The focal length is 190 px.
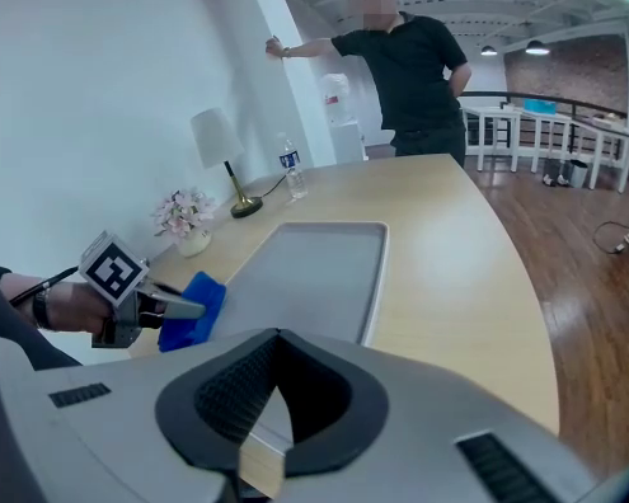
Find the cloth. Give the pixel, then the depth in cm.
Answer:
(212, 294), 29.6 cm

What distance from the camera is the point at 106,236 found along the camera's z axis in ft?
0.504

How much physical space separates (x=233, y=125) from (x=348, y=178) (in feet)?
2.439

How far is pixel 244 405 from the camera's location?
0.233ft

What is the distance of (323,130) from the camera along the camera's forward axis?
1.421 m

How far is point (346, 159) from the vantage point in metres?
1.774

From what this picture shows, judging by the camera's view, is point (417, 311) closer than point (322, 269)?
Yes

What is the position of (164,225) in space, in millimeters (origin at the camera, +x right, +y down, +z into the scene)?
(-389, -64, 404)

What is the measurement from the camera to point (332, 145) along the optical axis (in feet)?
5.341

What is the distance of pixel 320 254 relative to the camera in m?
0.378

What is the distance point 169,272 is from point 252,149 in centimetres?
90.5

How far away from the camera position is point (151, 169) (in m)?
0.527

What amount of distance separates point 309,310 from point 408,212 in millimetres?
326

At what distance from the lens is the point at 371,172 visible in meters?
0.691

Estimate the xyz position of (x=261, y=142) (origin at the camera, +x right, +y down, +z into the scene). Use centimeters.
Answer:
(-33.8, -72.1, 111.3)

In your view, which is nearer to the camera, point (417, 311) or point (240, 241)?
point (417, 311)

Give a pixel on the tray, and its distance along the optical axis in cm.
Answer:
[318, 271], 34.4 cm

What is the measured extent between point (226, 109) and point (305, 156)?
0.580 metres
